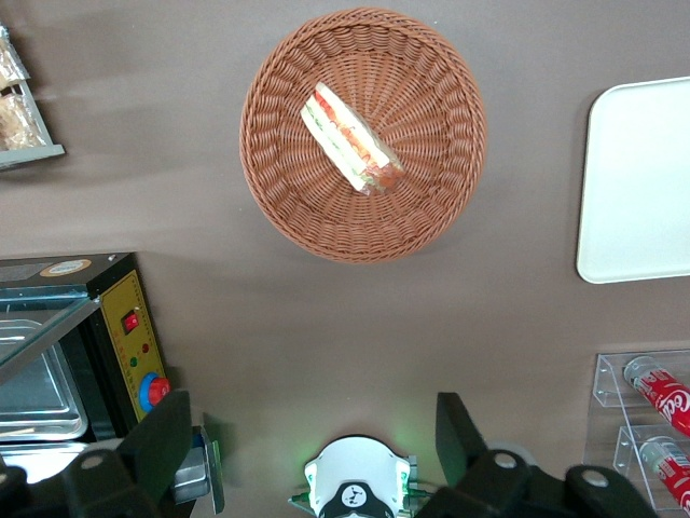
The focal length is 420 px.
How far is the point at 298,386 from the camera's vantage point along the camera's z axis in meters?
0.695

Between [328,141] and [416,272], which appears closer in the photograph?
[328,141]

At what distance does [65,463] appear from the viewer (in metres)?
0.606

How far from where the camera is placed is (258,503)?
2.626 ft

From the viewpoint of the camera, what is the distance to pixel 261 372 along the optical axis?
68.8 centimetres

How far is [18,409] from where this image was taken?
23.41 inches

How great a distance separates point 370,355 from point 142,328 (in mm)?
348

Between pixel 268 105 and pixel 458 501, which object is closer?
pixel 458 501

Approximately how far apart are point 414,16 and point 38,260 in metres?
0.616

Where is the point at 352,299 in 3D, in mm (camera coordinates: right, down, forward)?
(6, 52, 632)

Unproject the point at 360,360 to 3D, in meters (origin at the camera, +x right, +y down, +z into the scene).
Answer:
(0.020, 0.155, 0.673)

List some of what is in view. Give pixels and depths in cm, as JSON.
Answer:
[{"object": "sandwich", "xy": [350, 140], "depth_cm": 44.9}, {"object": "reddish-brown wicker basket", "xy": [283, 189], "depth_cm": 55.1}, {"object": "cream tray", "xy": [642, 182], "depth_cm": 55.2}, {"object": "black appliance", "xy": [124, 345], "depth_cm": 57.2}]

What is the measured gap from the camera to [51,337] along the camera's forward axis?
1.457 ft

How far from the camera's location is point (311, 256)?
609 mm

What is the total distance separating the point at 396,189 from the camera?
21.83 inches

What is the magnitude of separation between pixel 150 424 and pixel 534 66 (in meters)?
0.558

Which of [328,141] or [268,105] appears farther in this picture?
[268,105]

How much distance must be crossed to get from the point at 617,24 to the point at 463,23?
17.8 centimetres
